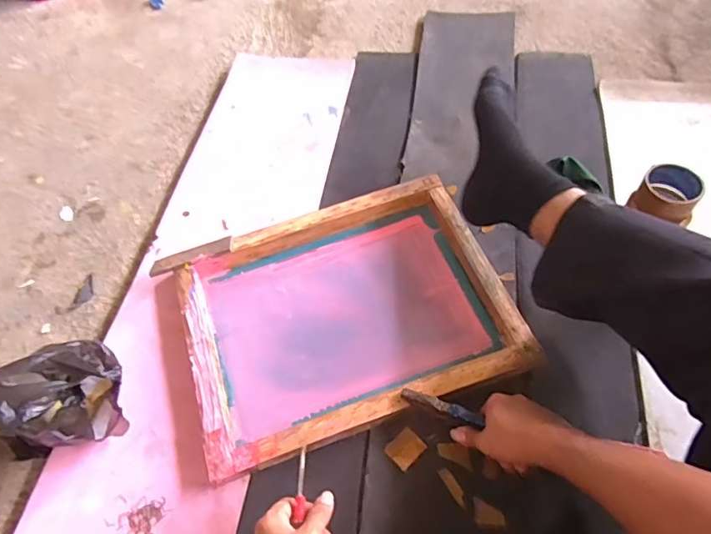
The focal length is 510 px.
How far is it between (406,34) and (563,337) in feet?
2.57

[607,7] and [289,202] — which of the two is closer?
[289,202]

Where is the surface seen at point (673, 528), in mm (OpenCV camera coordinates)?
(237, 195, 381)

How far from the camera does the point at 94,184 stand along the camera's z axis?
3.160ft

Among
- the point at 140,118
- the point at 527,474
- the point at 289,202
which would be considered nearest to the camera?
the point at 527,474

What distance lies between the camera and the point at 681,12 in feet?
3.77

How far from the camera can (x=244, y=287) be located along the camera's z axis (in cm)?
80.1

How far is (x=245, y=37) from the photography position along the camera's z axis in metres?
1.20

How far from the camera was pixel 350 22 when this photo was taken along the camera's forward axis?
1213 millimetres

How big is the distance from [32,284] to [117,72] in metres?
0.56

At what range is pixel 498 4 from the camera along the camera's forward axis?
46.97 inches

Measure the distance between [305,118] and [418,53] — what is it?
0.30 meters

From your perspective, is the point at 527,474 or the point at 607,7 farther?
the point at 607,7

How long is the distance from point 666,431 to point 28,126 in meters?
1.25

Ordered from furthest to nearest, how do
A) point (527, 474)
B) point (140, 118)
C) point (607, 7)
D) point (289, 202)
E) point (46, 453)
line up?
1. point (607, 7)
2. point (140, 118)
3. point (289, 202)
4. point (46, 453)
5. point (527, 474)

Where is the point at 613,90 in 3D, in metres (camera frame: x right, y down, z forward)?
(0.502, -0.344, 0.997)

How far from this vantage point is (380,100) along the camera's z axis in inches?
40.34

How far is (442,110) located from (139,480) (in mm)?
804

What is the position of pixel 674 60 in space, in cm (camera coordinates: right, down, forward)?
(66.6, -43.0, 106.6)

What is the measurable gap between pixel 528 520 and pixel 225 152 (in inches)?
30.59

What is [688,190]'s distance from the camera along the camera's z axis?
2.473ft

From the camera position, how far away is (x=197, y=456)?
2.173ft

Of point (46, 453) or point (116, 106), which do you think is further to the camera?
point (116, 106)
